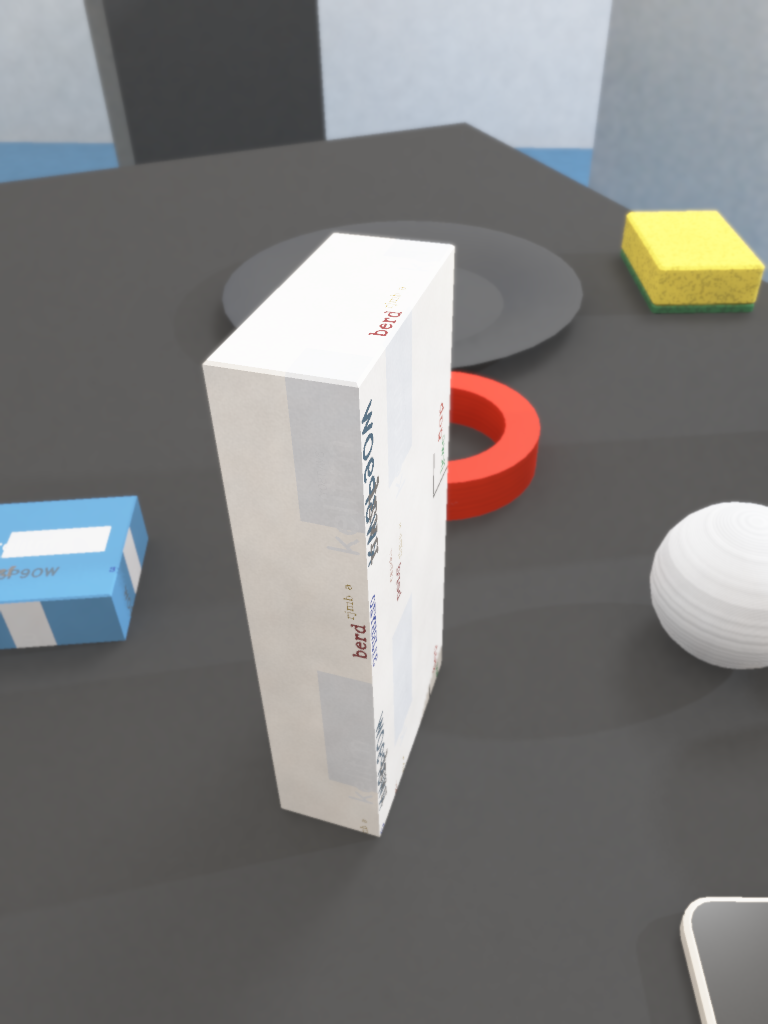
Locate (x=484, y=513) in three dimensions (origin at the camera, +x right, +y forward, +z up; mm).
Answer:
(52, 427, -1)

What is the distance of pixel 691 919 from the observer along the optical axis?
0.257 metres

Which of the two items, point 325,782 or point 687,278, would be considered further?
point 687,278

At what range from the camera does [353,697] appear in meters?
0.244

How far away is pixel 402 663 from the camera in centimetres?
27.2

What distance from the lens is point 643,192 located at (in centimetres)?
171.6

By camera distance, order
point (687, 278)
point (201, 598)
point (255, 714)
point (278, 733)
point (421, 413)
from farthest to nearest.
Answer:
point (687, 278), point (201, 598), point (255, 714), point (278, 733), point (421, 413)

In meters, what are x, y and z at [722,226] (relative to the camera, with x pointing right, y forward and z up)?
(0.260, 0.638, 0.220)

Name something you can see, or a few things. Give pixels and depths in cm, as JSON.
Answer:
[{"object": "box", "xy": [341, 511], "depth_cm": 20.0}]

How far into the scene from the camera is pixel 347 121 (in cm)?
364.1

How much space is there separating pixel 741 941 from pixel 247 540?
7.57 inches

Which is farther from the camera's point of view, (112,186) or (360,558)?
(112,186)

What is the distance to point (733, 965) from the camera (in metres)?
0.246

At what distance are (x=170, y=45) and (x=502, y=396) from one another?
81.59 inches

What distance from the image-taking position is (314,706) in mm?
253

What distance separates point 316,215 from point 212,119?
5.601 ft

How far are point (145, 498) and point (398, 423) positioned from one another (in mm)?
266

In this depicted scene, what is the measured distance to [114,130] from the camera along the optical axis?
2582 millimetres
